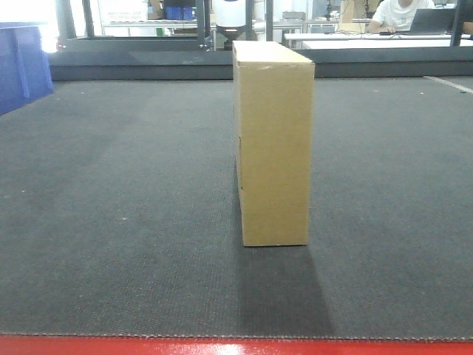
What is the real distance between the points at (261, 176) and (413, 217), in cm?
17.6
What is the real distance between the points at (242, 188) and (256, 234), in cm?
4.2
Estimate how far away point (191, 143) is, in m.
0.59
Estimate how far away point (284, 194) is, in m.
0.29
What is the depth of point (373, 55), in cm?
100.3
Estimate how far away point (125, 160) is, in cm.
52.6
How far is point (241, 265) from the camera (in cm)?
29.6
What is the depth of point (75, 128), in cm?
67.7
